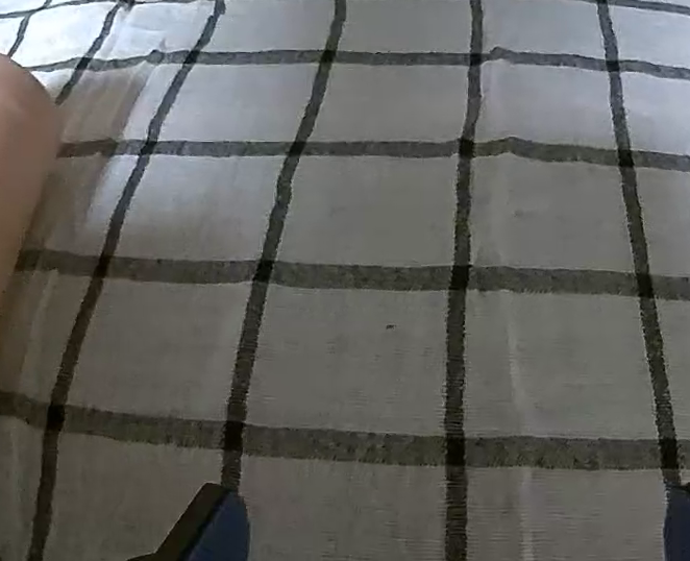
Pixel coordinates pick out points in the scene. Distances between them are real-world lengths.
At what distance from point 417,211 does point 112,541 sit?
0.135 m

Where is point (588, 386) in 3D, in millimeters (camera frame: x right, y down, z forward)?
(66, 29, 164)

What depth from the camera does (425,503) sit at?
15.2cm

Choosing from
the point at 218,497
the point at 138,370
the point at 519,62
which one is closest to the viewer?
the point at 218,497

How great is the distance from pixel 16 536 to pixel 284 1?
0.794ft

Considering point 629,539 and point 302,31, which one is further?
point 302,31

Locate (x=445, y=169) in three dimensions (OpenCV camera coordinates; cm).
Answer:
(3.3, -3.7, 21.1)

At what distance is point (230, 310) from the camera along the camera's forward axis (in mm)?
190

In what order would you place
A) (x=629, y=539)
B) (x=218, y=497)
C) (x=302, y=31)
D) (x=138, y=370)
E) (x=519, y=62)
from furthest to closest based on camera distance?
(x=302, y=31)
(x=519, y=62)
(x=138, y=370)
(x=629, y=539)
(x=218, y=497)

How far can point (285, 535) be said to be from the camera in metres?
0.152

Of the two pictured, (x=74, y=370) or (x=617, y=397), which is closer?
(x=617, y=397)

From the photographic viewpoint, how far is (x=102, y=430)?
0.173 metres

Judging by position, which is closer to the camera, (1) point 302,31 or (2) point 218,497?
(2) point 218,497

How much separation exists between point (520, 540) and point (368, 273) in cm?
8.9

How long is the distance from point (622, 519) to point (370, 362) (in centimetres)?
8.0

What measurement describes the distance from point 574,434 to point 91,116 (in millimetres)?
219

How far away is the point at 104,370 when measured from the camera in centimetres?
18.3

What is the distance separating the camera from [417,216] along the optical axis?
7.94 inches

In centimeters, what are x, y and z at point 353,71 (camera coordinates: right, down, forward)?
(0.2, -8.2, 24.5)

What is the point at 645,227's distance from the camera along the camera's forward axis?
0.627 feet

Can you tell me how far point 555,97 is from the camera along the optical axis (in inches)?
8.96

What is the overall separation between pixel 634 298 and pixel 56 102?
24.4 centimetres

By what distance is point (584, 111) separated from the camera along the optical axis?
222 millimetres
